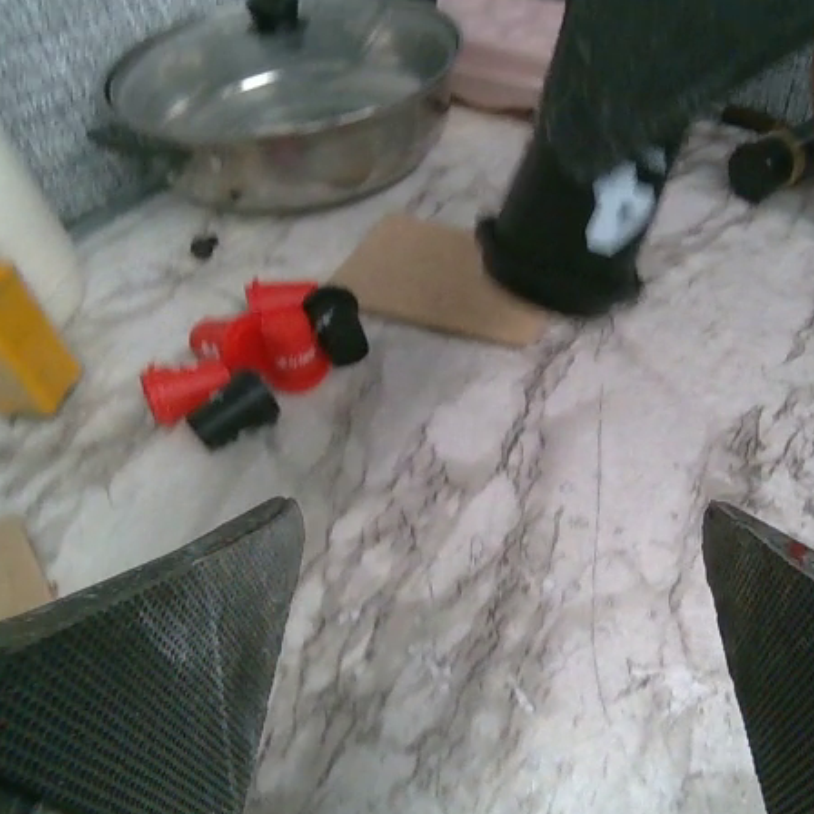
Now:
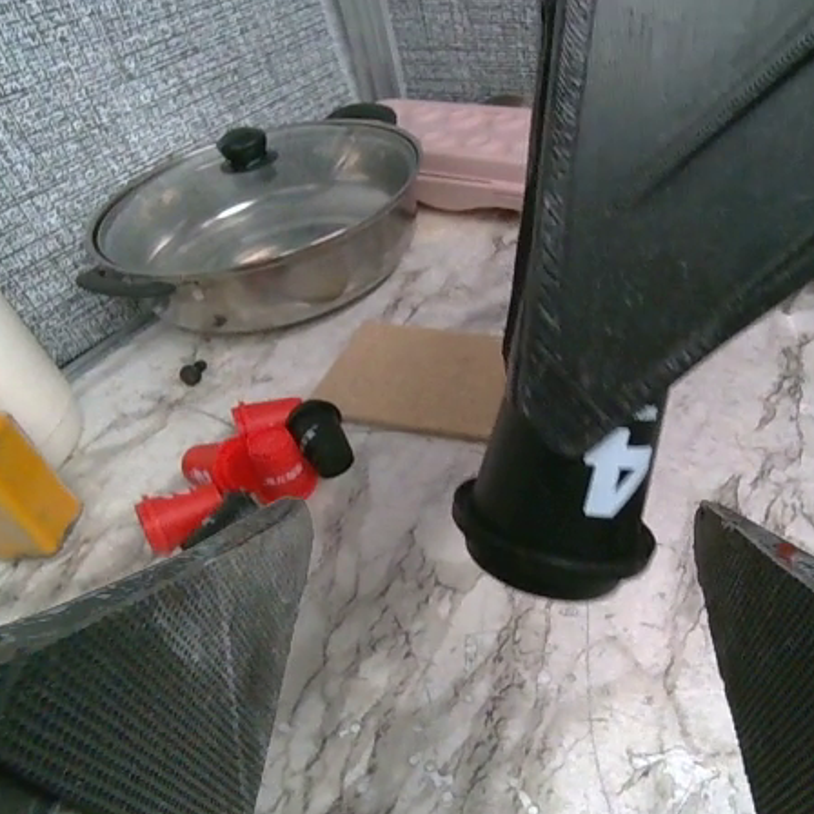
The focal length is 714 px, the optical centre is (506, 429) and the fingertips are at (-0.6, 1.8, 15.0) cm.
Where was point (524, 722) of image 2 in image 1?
[525, 624]
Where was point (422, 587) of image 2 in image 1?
[431, 484]
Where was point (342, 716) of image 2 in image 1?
[342, 601]
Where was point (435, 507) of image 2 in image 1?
[449, 406]
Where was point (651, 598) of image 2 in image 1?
[663, 517]
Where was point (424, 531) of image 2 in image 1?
[436, 428]
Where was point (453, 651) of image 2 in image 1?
[458, 549]
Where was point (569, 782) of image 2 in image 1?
[567, 685]
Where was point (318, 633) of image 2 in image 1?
[323, 517]
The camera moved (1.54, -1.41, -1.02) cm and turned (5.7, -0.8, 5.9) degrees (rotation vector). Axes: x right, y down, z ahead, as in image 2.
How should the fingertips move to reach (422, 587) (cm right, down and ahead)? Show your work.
Match in image 1: (431, 484)
Lens distortion: small
Without the rotation = (431, 484) rotated by (-5.7, 0.8, -5.9) degrees = (450, 563)
Parallax in x = 450 - 422 = 28 px
Pixels from centre = 450 - 506 = -56 px
Depth = (focal length · move right - pixels from centre · move ahead) / parallax = (714 · 1.54 - (-56) · (-1.02)) / 28 = (1099.56 - 57.12) / 28 = 1042.44 / 28 = 37.2 cm
Right of the camera = (x - centre x) · depth / focal length = (422 - 506) · 37.2 / 714 = -4.4 cm
Down from the camera = (y - centre y) · depth / focal length = (587 - 429) · 37.2 / 714 = 8.2 cm
From the fingertips = (right, down, depth) - fingertips = (-4.4, 8.2, 37.2) - (-0.6, 1.8, 15.0) = (-3.8, 6.4, 22.2) cm
If I closed now, would that point be between the fingertips? no
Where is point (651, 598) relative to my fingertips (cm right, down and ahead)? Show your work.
Match in image 1: (663, 517)
Lens distortion: small
Without the rotation = (663, 517) rotated by (-5.7, 0.8, -5.9) degrees = (688, 573)
Parallax in x = 688 - 651 = 37 px
Pixels from centre = 688 - 506 = 182 px
Depth = (focal length · move right - pixels from centre · move ahead) / parallax = (714 · 1.54 - 182 · (-1.02)) / 37 = (1099.56 - (-185.64)) / 37 = 1285.2 / 37 = 34.7 cm
Right of the camera = (x - centre x) · depth / focal length = (651 - 506) · 34.7 / 714 = 7.0 cm
Down from the camera = (y - centre y) · depth / focal length = (598 - 429) · 34.7 / 714 = 8.2 cm
From the fingertips = (right, down, depth) - fingertips = (7.0, 8.2, 34.7) - (-0.6, 1.8, 15.0) = (7.6, 6.4, 19.7) cm
If I closed now, would that point be between the fingertips? no
